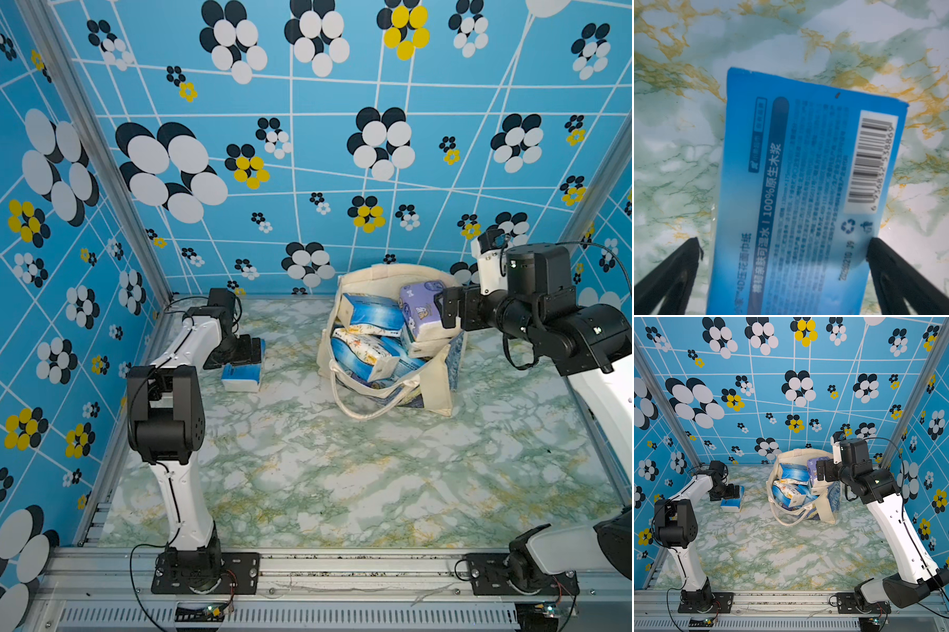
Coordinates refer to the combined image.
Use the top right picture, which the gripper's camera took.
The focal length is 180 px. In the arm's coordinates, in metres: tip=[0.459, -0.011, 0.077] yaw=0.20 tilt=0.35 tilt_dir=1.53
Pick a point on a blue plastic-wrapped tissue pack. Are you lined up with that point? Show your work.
Blue plastic-wrapped tissue pack: pixel (806, 176)
Where the gripper would land: (780, 247)
Offset right in the image ≈ 0.010 m
Offset up in the image ≈ 0.040 m
Image right, in the arm's axes = (cos(yaw), sin(yaw)) = (cos(0.20), sin(0.20)) = (0.980, 0.199)
Image up, in the arm's axes = (-sin(yaw), cos(yaw)) = (-0.199, 0.980)
Move = offset right × image right + offset up × image up = 0.010 × (0.980, 0.199) + 0.040 × (-0.199, 0.980) = (0.002, 0.041) m
Target = tip + move = (0.459, -0.011) + (0.002, 0.041) = (0.461, 0.030) m
Length of the move = √(0.002² + 0.041²) = 0.041 m
Lined up (within 0.02 m)? 0.041 ≥ 0.02, so no
